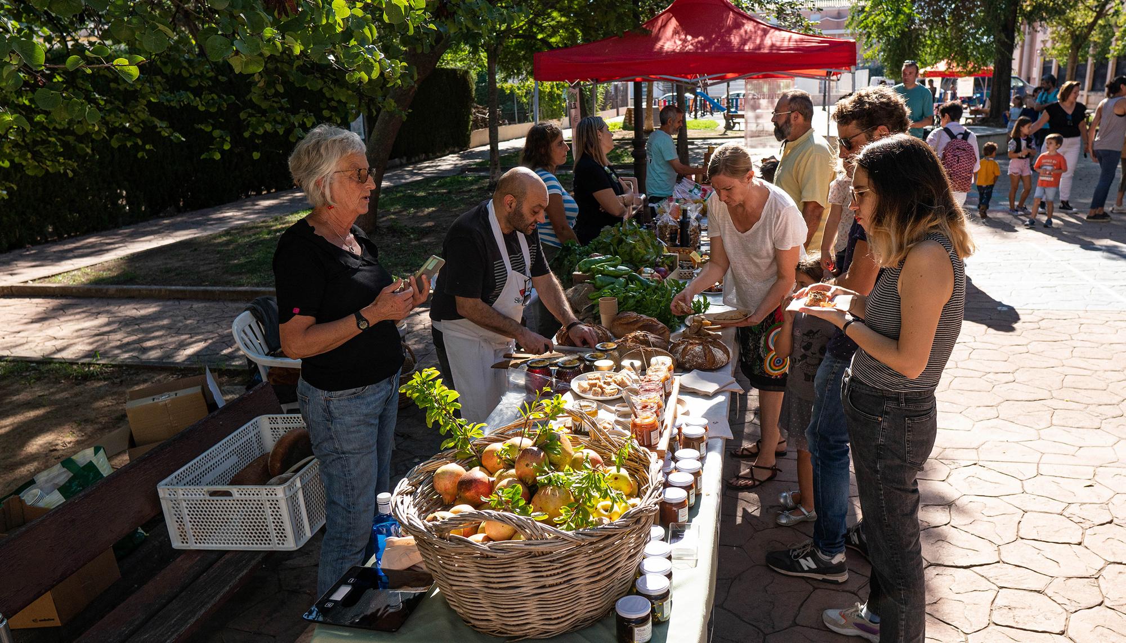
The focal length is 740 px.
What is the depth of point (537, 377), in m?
3.465
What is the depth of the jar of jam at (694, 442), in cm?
288.5
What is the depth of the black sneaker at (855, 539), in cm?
381.1
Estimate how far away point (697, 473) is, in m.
2.636
